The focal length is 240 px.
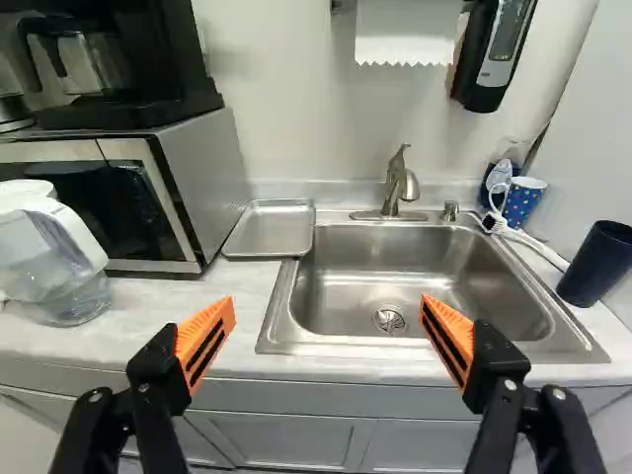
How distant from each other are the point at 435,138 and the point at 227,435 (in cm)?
98.9

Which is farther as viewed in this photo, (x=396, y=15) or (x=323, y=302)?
(x=323, y=302)

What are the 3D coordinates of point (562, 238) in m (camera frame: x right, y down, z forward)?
(0.602, -0.024, 0.587)

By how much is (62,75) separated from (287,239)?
1.815 feet

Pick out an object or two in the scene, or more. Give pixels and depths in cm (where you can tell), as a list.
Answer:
- cylindrical tumbler (597, 267)
- blue tapered cup (524, 200): 64.8 cm
- shallow rectangular metal tray (271, 229): 71.7 cm
- silver-grey rectangular metal sink (396, 259): 80.3 cm
- table (133, 331): 45.1 cm

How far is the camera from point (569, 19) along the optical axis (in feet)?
1.761

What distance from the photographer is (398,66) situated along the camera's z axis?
24.87 inches

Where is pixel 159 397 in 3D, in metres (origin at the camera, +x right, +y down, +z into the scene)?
(-0.072, 0.065, 0.100)

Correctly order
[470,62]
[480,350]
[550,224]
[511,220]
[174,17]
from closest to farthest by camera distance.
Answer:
[480,350]
[174,17]
[470,62]
[550,224]
[511,220]

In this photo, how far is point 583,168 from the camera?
1.770ft

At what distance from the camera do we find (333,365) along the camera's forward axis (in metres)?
0.401

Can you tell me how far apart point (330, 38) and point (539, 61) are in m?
0.559

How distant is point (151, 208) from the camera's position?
1.442 feet

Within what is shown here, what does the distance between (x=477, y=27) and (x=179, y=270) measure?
886mm

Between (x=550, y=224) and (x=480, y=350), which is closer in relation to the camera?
(x=480, y=350)

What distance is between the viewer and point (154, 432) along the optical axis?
0.086 meters

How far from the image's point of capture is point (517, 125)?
697 millimetres

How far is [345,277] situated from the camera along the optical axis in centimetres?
81.7
